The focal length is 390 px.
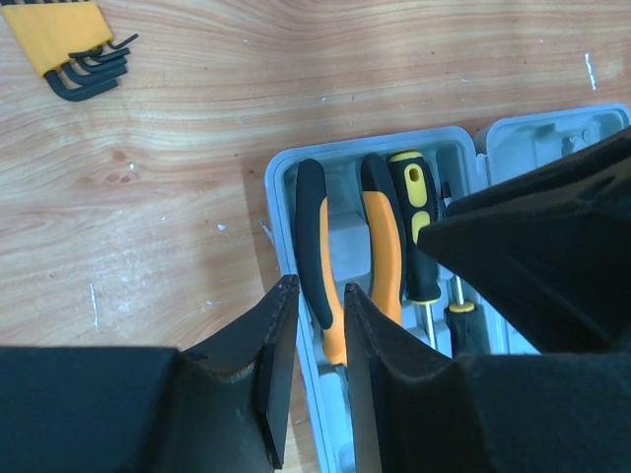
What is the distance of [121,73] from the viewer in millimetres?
177

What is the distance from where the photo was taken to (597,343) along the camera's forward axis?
0.376 feet

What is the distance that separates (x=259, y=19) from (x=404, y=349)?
0.611 feet

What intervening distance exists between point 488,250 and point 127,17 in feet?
0.625

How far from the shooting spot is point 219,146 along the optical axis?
0.196 m

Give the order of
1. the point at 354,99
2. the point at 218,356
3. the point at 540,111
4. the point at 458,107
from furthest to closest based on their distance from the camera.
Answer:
the point at 540,111 > the point at 458,107 > the point at 354,99 > the point at 218,356

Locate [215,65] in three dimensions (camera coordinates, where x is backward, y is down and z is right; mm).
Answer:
(-192, -88, -53)

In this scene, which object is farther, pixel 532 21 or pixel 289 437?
pixel 532 21

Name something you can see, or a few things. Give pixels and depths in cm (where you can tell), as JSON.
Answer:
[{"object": "grey case", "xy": [277, 197], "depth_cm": 18.3}, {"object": "yellow-black screwdriver", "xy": [416, 227]}, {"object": "pliers", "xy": [314, 246], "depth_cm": 18.1}]

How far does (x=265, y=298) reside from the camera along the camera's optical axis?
121mm

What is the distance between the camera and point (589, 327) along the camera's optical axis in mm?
115

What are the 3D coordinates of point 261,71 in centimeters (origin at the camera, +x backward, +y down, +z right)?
(-20.0, -8.8, -3.1)

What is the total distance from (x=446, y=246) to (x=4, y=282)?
19.4 centimetres

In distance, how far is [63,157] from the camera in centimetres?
17.5

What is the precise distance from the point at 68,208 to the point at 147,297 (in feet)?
0.180

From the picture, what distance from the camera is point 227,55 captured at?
0.194 meters

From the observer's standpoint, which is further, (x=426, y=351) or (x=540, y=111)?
(x=540, y=111)

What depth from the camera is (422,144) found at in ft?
0.678
